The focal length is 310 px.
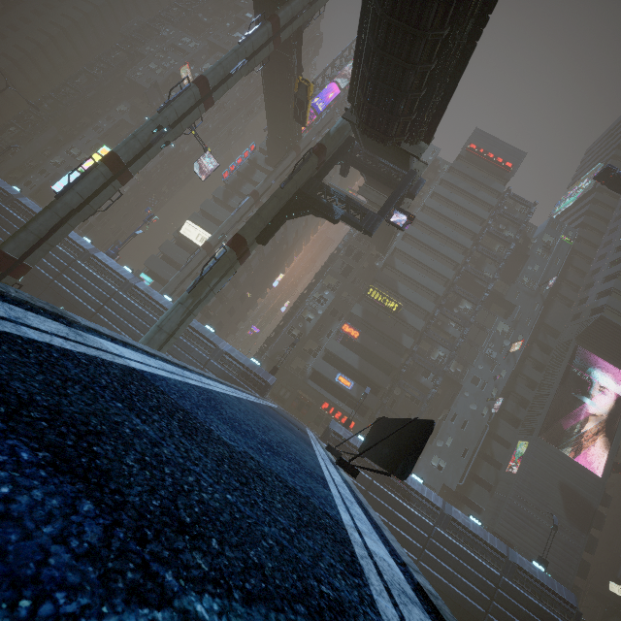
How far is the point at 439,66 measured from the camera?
14.7 m

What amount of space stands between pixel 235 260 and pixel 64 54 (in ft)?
278

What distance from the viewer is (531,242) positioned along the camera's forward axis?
4916 centimetres

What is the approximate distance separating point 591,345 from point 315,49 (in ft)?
279

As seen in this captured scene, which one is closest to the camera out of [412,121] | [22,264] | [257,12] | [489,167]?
[412,121]

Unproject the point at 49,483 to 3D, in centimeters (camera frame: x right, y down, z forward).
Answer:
(-84, 56, 100)

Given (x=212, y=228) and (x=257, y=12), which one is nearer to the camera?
(x=257, y=12)

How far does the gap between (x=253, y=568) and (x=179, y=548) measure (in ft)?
1.32

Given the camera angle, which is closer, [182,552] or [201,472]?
[182,552]

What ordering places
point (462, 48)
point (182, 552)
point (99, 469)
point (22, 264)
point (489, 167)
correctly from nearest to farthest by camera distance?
point (182, 552) < point (99, 469) < point (462, 48) < point (22, 264) < point (489, 167)

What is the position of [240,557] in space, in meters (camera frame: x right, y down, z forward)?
(-0.31, 1.08, 1.35)

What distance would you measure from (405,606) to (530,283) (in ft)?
183

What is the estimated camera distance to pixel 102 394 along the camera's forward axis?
2016mm

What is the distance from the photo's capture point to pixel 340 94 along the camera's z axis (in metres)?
56.7

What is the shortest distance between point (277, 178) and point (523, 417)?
4614 cm

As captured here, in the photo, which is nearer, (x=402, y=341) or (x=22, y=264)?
(x=22, y=264)

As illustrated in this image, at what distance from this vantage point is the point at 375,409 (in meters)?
38.9

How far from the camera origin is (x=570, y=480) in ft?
122

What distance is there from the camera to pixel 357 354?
131 feet

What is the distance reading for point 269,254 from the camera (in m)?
51.0

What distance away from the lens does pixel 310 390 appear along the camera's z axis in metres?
40.9

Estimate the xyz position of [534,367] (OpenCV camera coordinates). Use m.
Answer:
(32.30, 8.20, 44.84)

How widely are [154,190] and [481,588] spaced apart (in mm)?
71081
